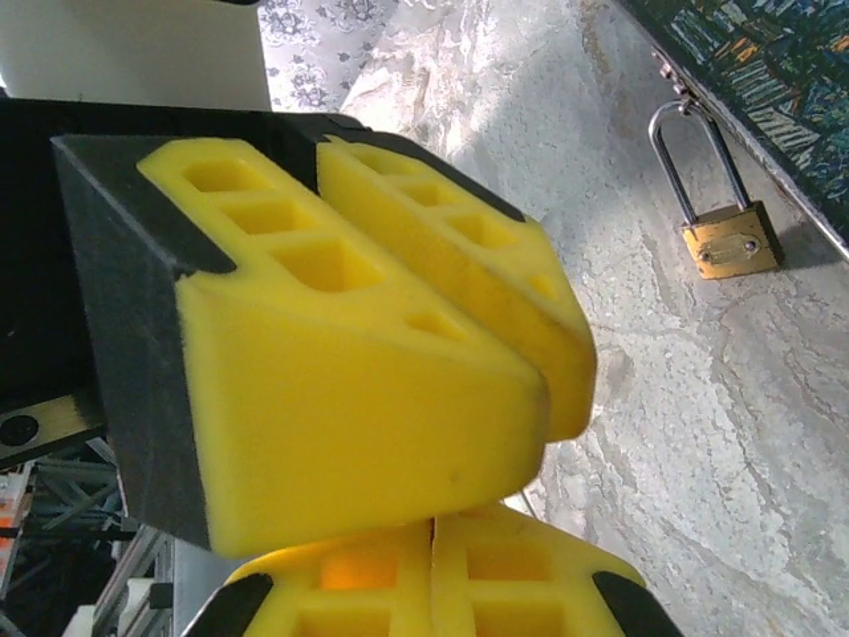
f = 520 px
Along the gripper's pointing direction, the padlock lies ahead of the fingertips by 4.9 inches.
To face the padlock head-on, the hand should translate 4.7 inches right and 0.6 inches up.
